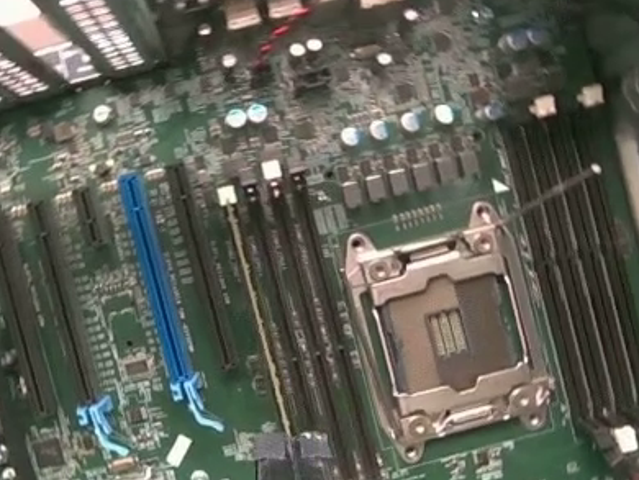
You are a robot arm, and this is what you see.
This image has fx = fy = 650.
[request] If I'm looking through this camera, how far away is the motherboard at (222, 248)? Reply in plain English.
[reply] 27.8 cm.
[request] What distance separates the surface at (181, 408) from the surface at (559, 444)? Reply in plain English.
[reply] Best guess: 16.8 cm.
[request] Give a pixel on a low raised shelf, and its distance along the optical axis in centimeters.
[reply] I can't answer that: there isn't a low raised shelf in the photo.
